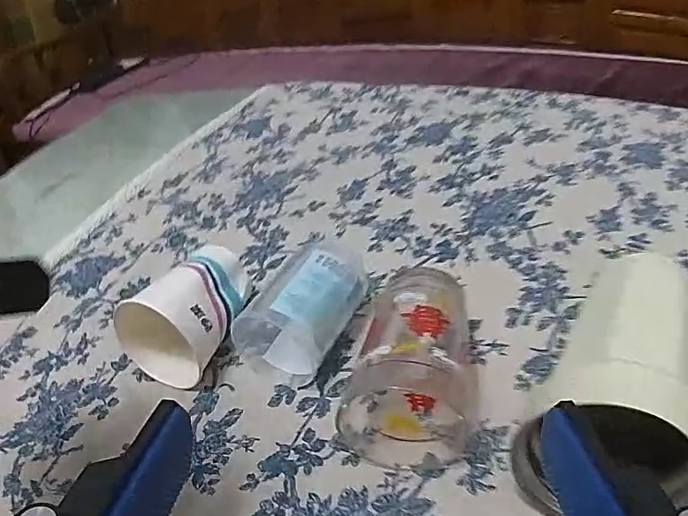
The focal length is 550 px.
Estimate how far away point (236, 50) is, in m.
1.54
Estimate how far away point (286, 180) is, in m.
0.55
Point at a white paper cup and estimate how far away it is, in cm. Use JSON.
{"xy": [180, 317], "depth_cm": 31.5}
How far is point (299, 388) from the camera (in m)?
0.33
